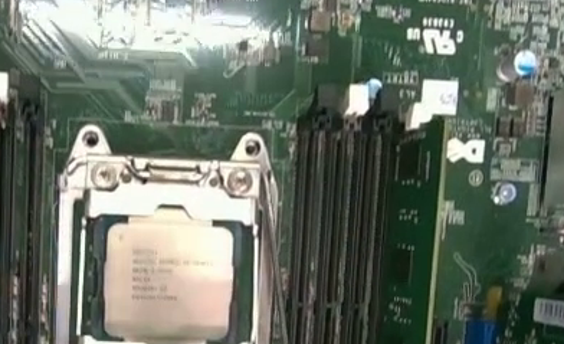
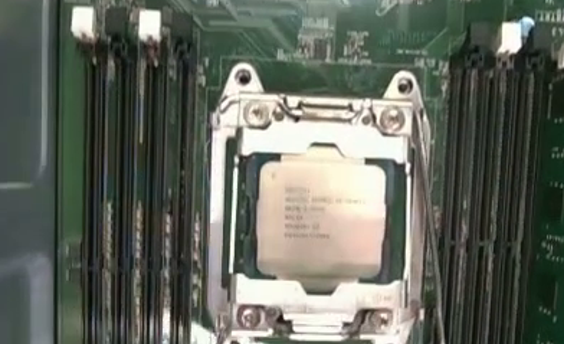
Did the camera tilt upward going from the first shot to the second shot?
No.
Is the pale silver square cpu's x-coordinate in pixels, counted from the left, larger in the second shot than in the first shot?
Yes.
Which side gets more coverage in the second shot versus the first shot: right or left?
Left.
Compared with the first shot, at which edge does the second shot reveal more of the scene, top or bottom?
Bottom.
